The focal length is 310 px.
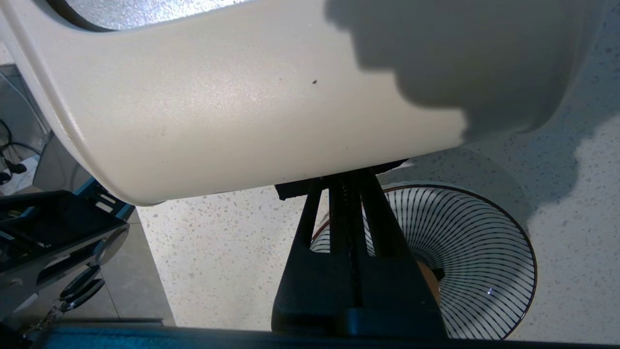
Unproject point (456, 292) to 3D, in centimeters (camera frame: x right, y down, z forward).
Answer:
(12.5, 10.1, 27.0)

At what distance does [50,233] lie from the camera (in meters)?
0.69

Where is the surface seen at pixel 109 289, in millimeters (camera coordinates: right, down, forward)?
(-1081, 604, 1653)

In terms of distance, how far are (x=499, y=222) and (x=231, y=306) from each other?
0.25m

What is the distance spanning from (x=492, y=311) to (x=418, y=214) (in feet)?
0.36

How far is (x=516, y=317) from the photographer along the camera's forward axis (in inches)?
9.88

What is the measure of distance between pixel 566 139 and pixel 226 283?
0.30 meters

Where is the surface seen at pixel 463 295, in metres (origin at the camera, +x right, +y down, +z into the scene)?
(0.131, 0.104, 0.269)

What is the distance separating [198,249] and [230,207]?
0.06m

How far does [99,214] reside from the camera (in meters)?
0.78

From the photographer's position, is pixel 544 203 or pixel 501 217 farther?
pixel 544 203

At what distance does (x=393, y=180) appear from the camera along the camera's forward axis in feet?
0.81

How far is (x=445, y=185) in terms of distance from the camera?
0.712ft

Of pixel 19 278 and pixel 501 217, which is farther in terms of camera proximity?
pixel 19 278

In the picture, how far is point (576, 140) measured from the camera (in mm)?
226

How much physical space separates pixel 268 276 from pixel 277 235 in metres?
0.05

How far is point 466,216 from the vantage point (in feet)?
0.78

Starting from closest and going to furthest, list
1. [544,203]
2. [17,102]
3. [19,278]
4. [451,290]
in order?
[544,203] < [451,290] < [19,278] < [17,102]

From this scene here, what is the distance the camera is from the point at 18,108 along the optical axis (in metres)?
1.23

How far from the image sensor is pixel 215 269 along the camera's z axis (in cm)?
29.3

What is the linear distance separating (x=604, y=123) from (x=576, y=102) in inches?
1.07

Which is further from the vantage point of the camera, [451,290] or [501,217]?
[451,290]

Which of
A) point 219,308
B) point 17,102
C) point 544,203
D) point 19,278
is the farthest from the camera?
point 17,102
